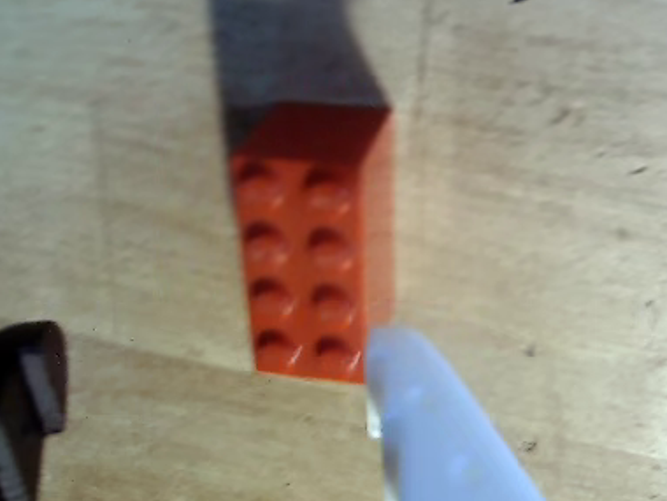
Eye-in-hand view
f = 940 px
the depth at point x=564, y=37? approximately 132 mm
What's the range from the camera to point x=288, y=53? approximately 143 mm
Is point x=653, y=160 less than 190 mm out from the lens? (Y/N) Y
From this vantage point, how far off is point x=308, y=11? approximately 139 mm
